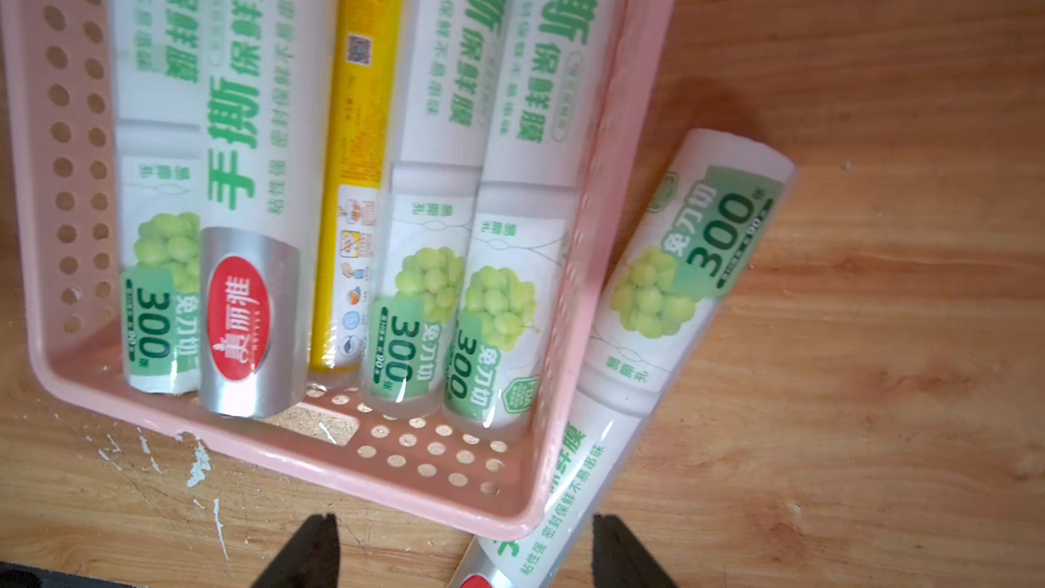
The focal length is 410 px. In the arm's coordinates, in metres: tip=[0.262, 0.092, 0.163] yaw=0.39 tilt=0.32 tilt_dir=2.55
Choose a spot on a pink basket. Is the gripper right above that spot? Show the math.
Pink basket: pixel (474, 485)
Going straight down, the gripper lands at: (516, 377)
Error right in the image ≈ -0.016 m
Error up in the image ≈ -0.041 m
Image right, in the arm's axes = (cos(yaw), sin(yaw)) = (cos(0.39), sin(0.39)) = (0.925, 0.380)
Image up, in the arm's axes = (-sin(yaw), cos(yaw)) = (-0.380, 0.925)
Move = error right * image right + error up * image up = -0.016 * (0.925, 0.380) + (-0.041) * (-0.380, 0.925) = (0.001, -0.044) m
New position = tip + move = (0.262, 0.092) + (0.001, -0.044) = (0.263, 0.048) m
Distance to move = sqrt(0.001^2 + (-0.044)^2) = 0.044 m
Lined up (within 0.02 m)? 0.044 >= 0.02, so no
